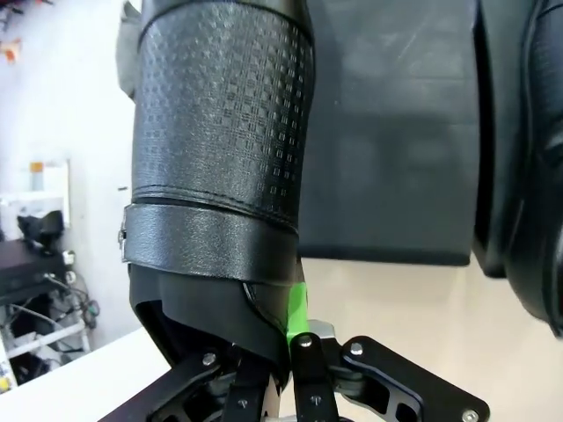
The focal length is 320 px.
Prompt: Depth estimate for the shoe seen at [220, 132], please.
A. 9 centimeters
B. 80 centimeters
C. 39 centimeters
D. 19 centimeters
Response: A

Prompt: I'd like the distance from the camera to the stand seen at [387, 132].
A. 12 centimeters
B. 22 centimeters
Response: B

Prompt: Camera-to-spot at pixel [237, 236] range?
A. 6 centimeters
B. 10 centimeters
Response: B

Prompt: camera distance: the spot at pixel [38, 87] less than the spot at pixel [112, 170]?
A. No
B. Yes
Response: A

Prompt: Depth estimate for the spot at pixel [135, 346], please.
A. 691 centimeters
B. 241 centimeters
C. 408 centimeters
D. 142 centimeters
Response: D

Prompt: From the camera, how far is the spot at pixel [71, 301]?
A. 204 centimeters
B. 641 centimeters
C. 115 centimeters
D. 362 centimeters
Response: A

